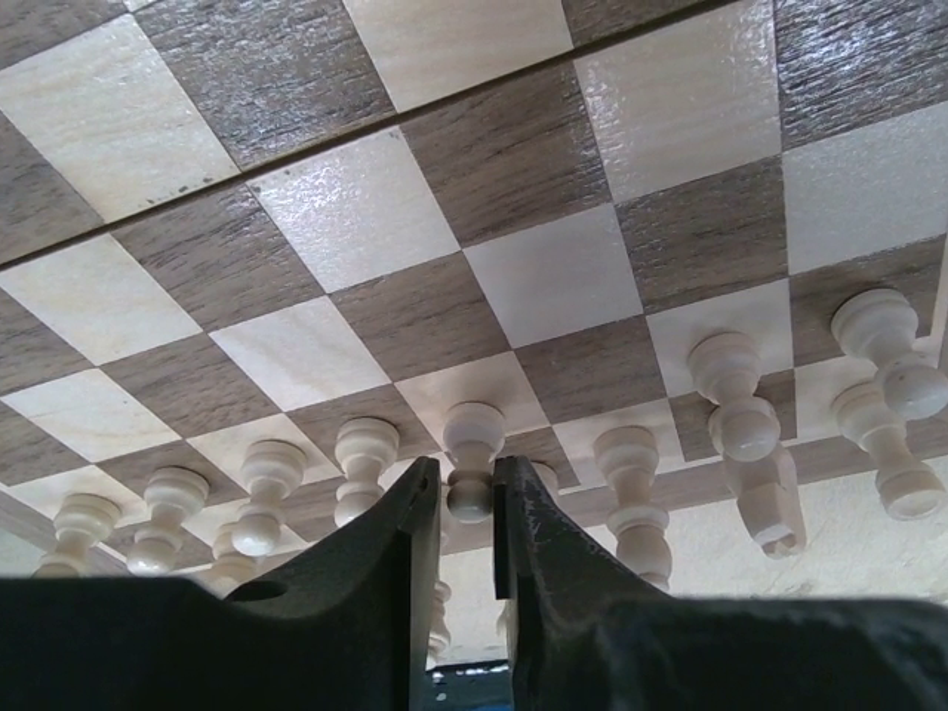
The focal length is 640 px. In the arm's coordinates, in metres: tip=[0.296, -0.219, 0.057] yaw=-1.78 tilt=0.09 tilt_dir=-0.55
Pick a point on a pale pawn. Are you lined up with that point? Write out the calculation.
Pale pawn: at (473, 431)
Going straight down, the gripper lands at: (476, 469)
Error right in the picture ≈ -0.001 m
Error up in the picture ≈ -0.001 m
Picture right, in the arm's axes = (cos(yaw), sin(yaw)) = (cos(-1.78), sin(-1.78)) = (-0.208, -0.978)
Picture up, in the arm's axes = (-sin(yaw), cos(yaw)) = (0.978, -0.208)
Move = error right × picture right + error up × picture up = -0.001 × (-0.208, -0.978) + (-0.001) × (0.978, -0.208) = (-0.001, 0.001) m
New position = tip + move = (0.296, -0.219) + (-0.001, 0.001) = (0.295, -0.218) m
Distance to move = √((-0.001)² + 0.001²) = 0.001 m
Lined up (within 0.02 m)? 0.001 < 0.02, so yes
